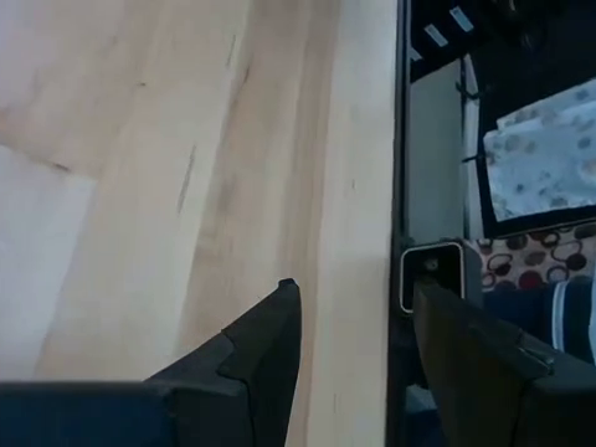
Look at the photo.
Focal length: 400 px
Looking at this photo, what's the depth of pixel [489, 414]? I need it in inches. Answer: Roughly 2.6in.
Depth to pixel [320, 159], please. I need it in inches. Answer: I'd say 10.0in.
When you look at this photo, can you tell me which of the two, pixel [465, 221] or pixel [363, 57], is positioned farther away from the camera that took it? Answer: Pixel [465, 221] is the more distant one.
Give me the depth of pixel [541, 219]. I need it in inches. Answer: It's about 75.5in away.
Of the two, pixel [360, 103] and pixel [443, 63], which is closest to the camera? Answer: Pixel [360, 103], I think.
